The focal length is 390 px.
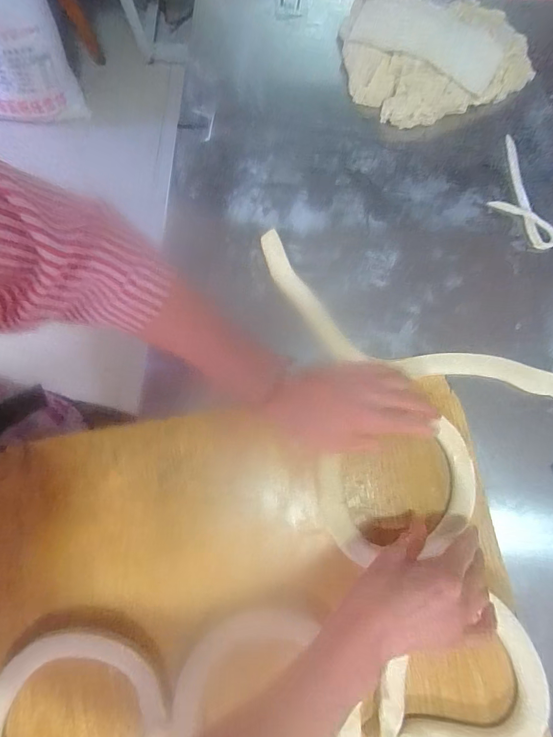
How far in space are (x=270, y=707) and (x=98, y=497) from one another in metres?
0.254

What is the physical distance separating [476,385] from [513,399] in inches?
1.59

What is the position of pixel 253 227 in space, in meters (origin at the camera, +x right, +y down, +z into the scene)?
(-0.026, -0.169, 0.458)

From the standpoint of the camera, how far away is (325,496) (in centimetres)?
40.1

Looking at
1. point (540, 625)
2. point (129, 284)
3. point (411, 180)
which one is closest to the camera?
point (129, 284)

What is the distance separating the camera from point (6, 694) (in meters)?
0.373

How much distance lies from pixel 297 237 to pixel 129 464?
0.320m

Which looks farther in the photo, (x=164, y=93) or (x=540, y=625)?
(x=164, y=93)

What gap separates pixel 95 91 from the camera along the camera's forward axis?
1485mm

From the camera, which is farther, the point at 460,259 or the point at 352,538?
the point at 460,259

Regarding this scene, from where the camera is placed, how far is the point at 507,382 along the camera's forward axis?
417 mm

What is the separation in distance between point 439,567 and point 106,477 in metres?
0.331

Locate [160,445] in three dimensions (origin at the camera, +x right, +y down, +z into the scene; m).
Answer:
(-0.123, 0.082, 0.415)

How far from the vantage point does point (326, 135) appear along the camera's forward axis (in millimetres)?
481

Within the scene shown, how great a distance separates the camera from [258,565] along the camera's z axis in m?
0.406

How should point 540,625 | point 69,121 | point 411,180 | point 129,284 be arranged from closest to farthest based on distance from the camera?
point 129,284 < point 540,625 < point 411,180 < point 69,121

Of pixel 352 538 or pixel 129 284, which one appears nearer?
pixel 129 284

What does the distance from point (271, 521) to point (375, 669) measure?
15.7 centimetres

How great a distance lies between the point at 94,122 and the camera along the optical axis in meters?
1.500

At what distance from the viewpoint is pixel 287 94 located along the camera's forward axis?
55.4cm

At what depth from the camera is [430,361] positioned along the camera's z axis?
0.417 meters

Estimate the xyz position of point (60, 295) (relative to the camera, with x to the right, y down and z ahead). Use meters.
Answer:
(-0.144, -0.050, 0.260)

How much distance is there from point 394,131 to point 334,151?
8.1 centimetres
